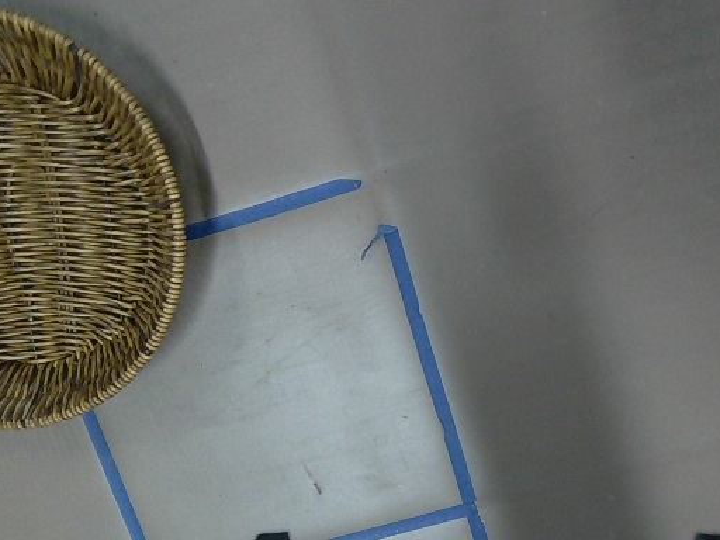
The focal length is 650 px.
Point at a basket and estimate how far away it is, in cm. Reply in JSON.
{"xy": [78, 238], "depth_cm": 41.2}
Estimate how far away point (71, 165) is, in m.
0.404
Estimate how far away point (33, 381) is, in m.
0.424
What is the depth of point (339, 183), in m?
0.409
